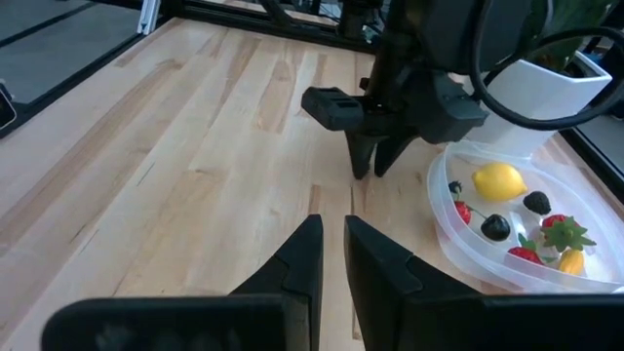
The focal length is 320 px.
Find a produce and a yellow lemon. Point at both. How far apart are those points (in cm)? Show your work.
Produce: pixel (572, 259), depth ≈ 28.8 cm
Yellow lemon: pixel (497, 178), depth ≈ 35.0 cm
Difference across the image ≈ 8.0 cm
Depth difference = 35.0 - 28.8 = 6.2 cm
Distance = sqrt(difference across the image^2 + depth difference^2) = sqrt(8.0^2 + 6.2^2) = 10.1 cm
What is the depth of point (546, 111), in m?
0.352
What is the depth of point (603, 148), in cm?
47.2
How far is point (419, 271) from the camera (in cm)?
6.9
